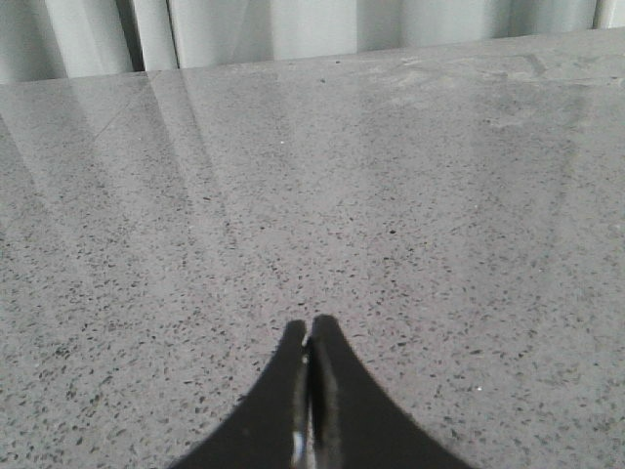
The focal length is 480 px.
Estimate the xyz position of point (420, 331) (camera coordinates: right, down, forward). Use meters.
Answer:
(0.046, 0.045, 0.201)

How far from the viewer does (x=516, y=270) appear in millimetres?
230

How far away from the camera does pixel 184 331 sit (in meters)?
0.213

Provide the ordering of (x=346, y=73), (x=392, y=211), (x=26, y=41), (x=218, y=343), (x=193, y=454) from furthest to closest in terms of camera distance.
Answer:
(x=26, y=41) > (x=346, y=73) > (x=392, y=211) > (x=218, y=343) > (x=193, y=454)

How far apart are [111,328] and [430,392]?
5.55 inches

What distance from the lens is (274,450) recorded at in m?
0.064

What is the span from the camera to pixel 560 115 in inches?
15.14

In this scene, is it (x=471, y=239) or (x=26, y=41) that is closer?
(x=471, y=239)

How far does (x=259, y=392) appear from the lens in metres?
0.081

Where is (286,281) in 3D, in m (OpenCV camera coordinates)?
(-0.011, 0.029, 0.237)

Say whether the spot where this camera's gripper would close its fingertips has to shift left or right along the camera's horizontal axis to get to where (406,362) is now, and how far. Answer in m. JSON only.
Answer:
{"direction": "right", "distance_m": 0.035}

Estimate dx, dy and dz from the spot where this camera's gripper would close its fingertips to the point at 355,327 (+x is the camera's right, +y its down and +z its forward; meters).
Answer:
(0.017, 0.013, 0.090)

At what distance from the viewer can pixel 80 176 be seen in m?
0.366

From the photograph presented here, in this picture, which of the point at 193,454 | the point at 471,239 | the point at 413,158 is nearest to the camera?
the point at 193,454

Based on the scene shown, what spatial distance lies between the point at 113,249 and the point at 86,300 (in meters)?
0.044

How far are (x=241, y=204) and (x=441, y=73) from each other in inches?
12.27

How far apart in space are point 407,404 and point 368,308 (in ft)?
0.169

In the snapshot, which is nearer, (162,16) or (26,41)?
(162,16)

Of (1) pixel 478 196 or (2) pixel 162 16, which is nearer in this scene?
(1) pixel 478 196

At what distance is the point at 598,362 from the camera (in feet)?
0.591

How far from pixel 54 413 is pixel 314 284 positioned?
11.8 centimetres

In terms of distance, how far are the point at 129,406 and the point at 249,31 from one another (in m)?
0.531

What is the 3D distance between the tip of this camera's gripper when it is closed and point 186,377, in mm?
96

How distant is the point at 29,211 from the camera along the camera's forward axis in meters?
0.325

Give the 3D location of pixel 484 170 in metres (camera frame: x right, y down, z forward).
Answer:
(0.116, -0.035, 0.318)

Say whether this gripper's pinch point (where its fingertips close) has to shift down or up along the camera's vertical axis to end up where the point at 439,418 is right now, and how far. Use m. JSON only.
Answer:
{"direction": "down", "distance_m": 0.035}

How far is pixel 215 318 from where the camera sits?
219 mm
